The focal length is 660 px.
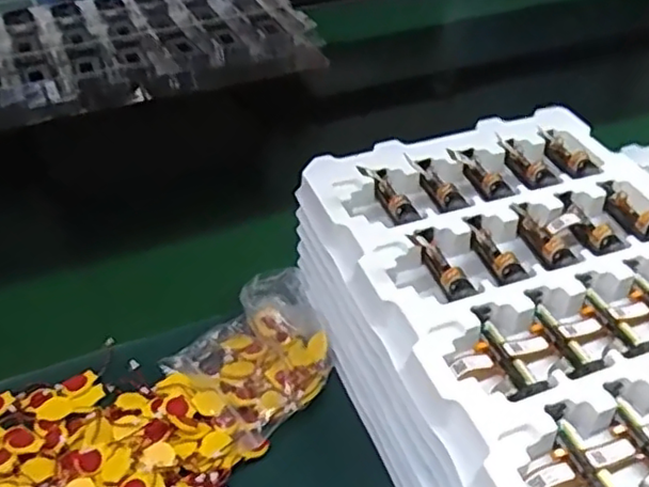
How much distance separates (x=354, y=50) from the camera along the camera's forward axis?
1078mm

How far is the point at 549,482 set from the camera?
30.9cm

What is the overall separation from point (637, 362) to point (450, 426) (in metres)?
0.11

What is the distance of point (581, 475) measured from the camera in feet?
1.03

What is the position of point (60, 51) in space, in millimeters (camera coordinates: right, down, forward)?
(-317, -229, 836)

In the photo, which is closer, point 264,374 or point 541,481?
point 541,481

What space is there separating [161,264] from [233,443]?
0.31m

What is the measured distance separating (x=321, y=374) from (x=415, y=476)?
0.12 meters

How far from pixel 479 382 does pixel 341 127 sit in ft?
1.65

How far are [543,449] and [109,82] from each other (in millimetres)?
656

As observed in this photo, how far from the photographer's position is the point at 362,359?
1.498 ft

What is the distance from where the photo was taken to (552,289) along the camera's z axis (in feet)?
1.31

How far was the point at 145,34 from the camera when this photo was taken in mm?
874

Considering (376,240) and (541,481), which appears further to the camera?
(376,240)

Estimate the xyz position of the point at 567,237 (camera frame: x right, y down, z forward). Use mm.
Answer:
(177, -4, 469)

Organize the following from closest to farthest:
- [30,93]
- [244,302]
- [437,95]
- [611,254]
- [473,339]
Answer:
[473,339] < [611,254] < [244,302] < [30,93] < [437,95]

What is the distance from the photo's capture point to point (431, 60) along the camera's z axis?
1.14 metres

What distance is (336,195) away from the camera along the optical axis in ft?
1.57

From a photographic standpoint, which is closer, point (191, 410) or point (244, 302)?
point (191, 410)

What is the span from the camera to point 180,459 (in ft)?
1.44

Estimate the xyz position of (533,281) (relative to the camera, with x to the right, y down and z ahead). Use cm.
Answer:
(13.0, 2.4, 40.2)

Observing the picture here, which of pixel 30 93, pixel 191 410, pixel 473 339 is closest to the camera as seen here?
pixel 473 339

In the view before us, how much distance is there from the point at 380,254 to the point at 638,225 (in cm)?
17.6
